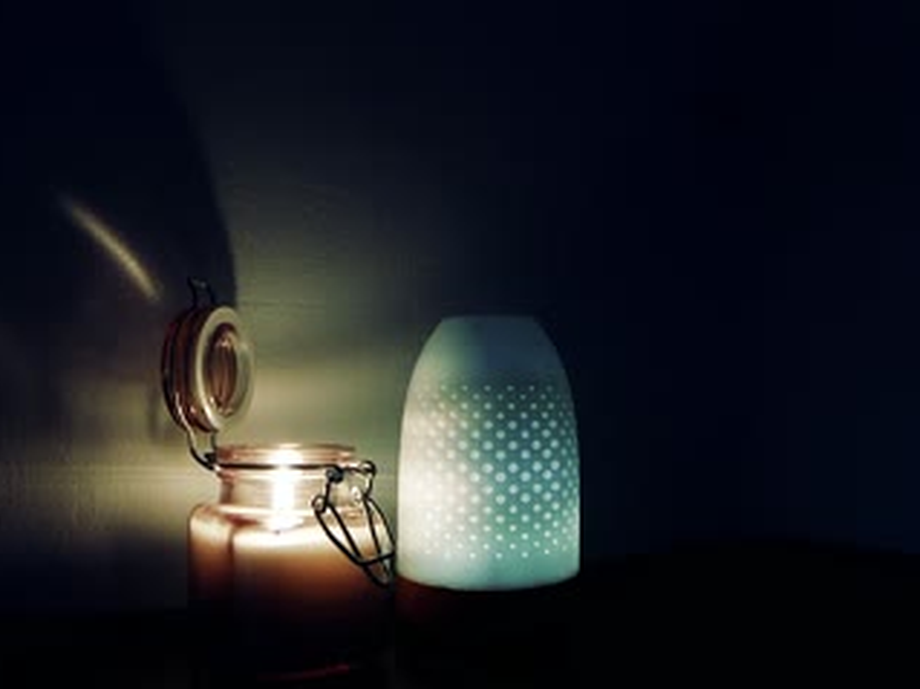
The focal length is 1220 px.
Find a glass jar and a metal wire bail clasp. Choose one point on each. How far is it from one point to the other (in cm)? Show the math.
Glass jar: at (289, 563), depth ≈ 51.3 cm
Metal wire bail clasp: at (370, 514), depth ≈ 52.8 cm
Offset across the image ≈ 3.9 cm
Depth offset = 52.8 - 51.3 = 1.5 cm
Straight-line distance = √(offset across the image² + depth offset²) = √(3.9² + 1.5²) = 4.2 cm
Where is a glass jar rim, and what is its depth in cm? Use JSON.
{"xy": [284, 454], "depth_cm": 55.0}
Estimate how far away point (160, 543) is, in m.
0.593
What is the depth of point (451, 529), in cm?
54.0
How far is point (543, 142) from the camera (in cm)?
70.5
